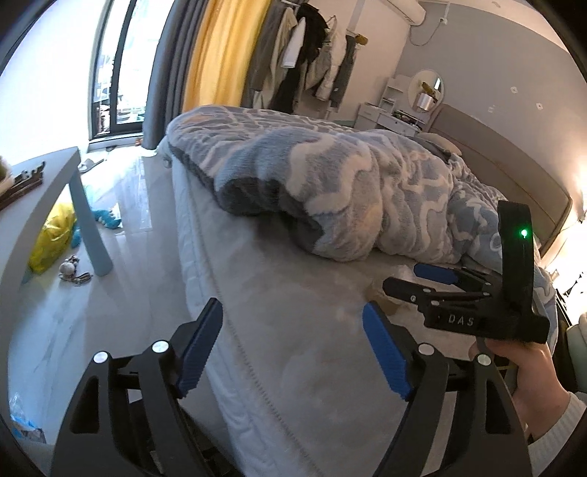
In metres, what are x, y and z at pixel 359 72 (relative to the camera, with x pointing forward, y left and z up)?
(1.758, -0.703, 1.758)

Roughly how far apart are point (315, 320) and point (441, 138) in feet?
6.136

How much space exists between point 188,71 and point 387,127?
6.028 feet

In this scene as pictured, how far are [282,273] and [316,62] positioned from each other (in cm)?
193.1

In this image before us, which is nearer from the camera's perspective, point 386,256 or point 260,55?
point 386,256

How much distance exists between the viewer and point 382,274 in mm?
319

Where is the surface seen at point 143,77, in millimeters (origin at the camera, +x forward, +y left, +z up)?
(1216, 1277, 1431)

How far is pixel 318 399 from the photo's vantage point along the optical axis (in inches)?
6.22

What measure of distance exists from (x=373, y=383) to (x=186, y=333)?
18.1 centimetres

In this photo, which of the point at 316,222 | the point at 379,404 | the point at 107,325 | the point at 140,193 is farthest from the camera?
the point at 140,193

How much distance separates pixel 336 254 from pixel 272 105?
159.0 centimetres

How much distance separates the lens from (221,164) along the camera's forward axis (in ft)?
1.081

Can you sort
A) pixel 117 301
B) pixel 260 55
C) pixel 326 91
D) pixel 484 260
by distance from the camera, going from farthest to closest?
pixel 326 91 → pixel 260 55 → pixel 117 301 → pixel 484 260

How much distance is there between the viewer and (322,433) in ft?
0.442

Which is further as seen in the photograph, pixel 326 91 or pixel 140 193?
pixel 326 91

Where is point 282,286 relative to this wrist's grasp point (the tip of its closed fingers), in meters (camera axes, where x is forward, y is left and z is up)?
(0.114, 0.010, -0.012)

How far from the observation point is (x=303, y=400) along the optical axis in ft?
0.519

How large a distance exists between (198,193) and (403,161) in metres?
0.370

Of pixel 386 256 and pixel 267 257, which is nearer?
pixel 267 257

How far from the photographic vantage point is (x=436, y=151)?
1280mm

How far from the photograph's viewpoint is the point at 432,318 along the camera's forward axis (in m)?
0.123

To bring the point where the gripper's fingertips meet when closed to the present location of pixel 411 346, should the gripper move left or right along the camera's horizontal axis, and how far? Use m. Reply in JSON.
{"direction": "right", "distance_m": 0.048}

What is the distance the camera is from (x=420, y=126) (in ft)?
5.673

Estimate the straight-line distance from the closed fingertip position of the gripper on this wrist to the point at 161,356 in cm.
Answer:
8.2

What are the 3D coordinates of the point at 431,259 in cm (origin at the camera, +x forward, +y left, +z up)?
(37.2, -26.7, -3.1)

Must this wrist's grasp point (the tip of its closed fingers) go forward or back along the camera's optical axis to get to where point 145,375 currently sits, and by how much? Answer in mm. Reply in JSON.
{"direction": "back", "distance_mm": 77}

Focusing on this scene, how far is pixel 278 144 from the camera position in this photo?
0.210 metres
